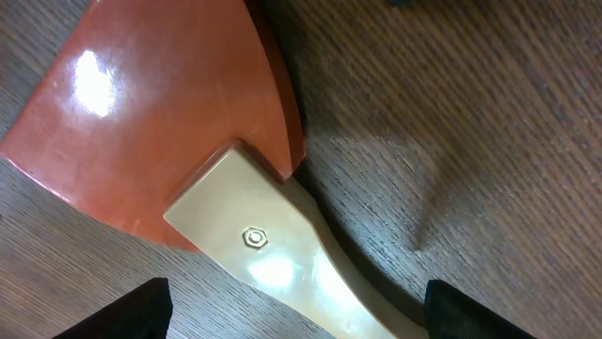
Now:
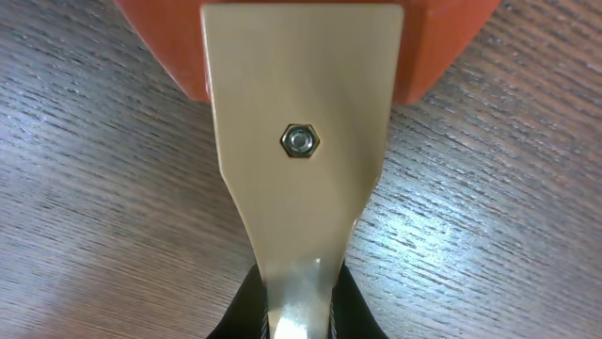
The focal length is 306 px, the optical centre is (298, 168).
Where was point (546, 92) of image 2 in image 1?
[533, 233]
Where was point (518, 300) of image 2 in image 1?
out of view
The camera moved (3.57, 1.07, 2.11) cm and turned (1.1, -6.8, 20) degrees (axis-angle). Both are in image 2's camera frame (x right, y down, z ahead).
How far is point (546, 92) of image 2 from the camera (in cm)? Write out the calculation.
In image 1: (533, 233)
Lens distortion: small
Corrected for the turn = (533, 233) rotated by (-1.1, 6.8, -20) degrees = (607, 146)
Disparity in x = 607 - 546 = 61 px
Pixels from centre = 607 - 298 = 309 px
Depth = (focal length * move right - pixels from centre * move ahead) / disparity = (306 * 3.57 - 309 * 2.11) / 61 = (1092.42 - 651.99) / 61 = 440.43 / 61 = 7.2 cm
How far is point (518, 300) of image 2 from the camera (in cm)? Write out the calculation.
In image 1: out of view, so can't triangulate
Depth by eye ≈ 9.8 cm
